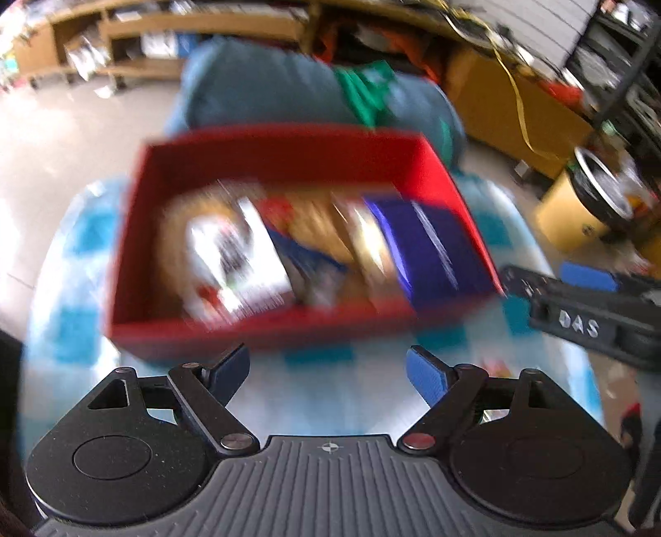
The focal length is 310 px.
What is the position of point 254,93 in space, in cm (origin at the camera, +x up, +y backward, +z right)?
(18.5, -26.0, -7.5)

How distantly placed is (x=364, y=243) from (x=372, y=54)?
719mm

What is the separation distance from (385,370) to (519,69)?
2.613 feet

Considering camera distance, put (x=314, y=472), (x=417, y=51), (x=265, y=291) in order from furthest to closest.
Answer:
(x=417, y=51) → (x=265, y=291) → (x=314, y=472)

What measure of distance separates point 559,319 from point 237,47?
0.404m

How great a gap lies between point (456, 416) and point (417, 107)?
1.288 feet

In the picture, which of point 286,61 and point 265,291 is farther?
point 286,61

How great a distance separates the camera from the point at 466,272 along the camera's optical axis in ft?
0.695

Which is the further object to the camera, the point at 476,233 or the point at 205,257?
the point at 476,233

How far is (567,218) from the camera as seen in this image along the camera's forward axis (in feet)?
2.329

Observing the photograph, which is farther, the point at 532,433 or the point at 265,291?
the point at 265,291

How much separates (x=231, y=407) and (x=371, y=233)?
17.4 centimetres

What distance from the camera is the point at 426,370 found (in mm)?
113

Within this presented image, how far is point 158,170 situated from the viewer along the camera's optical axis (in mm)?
245

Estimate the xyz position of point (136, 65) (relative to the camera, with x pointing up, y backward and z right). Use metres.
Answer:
(0.693, -0.665, -0.627)

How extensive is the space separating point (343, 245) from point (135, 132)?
79.5 cm

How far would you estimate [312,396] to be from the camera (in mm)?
223

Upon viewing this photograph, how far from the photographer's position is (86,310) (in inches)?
8.40

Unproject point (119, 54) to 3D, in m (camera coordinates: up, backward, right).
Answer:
(0.767, -0.646, -0.717)

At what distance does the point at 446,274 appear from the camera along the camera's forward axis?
0.682 feet

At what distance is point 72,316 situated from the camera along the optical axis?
20.8cm

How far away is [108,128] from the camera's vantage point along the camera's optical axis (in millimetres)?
672

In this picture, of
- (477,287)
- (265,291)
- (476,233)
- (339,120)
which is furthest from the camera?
(339,120)
